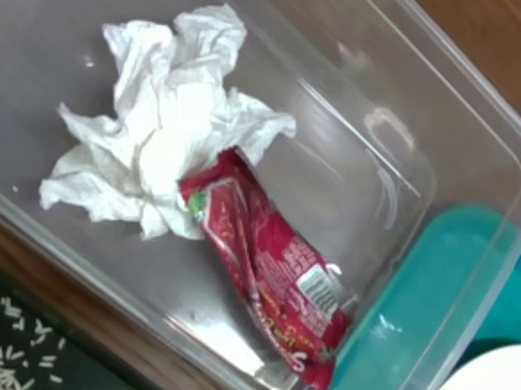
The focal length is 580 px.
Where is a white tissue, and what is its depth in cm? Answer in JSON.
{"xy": [181, 120], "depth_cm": 27.5}
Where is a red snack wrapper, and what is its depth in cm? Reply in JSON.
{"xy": [276, 267], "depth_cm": 31.2}
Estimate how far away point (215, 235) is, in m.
0.288
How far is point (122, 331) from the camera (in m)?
0.312
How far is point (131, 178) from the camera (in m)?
0.279
